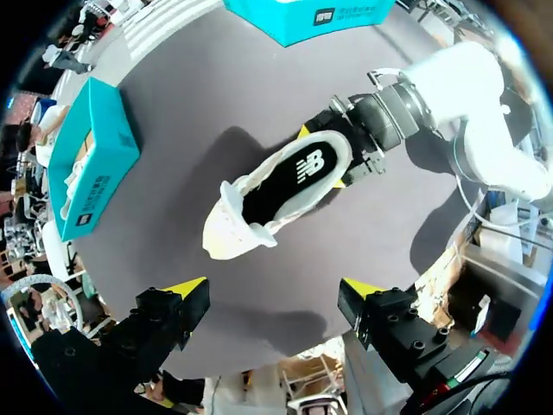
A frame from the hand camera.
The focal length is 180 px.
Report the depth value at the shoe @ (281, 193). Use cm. 30.2 centimeters
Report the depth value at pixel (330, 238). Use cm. 33.6 centimeters
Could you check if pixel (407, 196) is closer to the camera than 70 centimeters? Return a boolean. true
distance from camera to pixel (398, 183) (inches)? 12.3 inches
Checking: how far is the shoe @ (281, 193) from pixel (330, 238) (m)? 0.130 meters
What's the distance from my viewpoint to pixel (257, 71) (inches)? 11.7 inches
